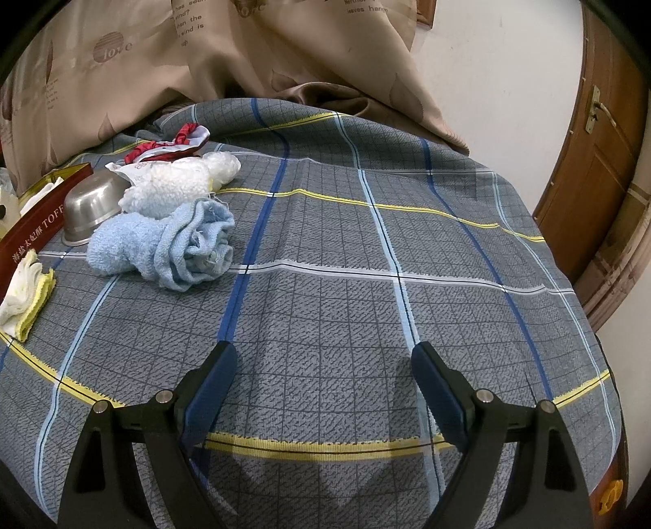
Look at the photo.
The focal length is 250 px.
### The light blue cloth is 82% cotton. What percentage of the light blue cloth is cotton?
82%

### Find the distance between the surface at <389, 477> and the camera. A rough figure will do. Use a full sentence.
Along the camera's viewing axis, the surface at <389, 477> is 80 mm out.

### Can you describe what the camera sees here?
A large surface covered with a grey checked cloth with blue, yellow and white stripes fills most of the view, with two dark gripper fingers in front. Several cloths, a metal bowl and a dark red box are gathered on the left. Behind them are a shiny beige fabric, a white wall and a brown door.

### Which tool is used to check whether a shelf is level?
A spirit level

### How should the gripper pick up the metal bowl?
Pinch its thin rim gently and lift slowly so that it doesn't slip or dent.

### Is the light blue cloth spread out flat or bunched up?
Bunched up

